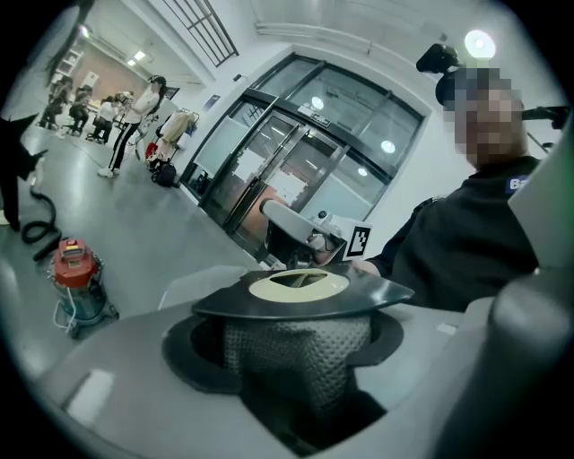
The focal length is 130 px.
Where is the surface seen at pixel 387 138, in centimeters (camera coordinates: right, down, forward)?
(184.3, -160.6, 187.3)

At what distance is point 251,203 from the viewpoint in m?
2.232

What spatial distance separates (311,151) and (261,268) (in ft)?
6.811

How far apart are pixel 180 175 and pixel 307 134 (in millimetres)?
2697

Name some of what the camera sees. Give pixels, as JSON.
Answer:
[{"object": "dust bag", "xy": [295, 350]}, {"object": "pale ring", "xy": [301, 290]}]

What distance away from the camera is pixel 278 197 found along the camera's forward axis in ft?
7.032

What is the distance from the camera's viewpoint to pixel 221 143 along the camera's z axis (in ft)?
7.701

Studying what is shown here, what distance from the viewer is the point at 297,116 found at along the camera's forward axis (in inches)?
79.01

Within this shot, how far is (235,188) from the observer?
2283 millimetres

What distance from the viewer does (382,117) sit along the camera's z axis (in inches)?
73.37

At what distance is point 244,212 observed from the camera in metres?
2.259

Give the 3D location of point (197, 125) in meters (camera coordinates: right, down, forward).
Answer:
(-1.747, -1.986, 2.026)

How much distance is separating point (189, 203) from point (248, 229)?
124.3 centimetres

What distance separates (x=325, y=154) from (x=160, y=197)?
8.923 ft

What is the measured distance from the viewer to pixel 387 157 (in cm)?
188.9
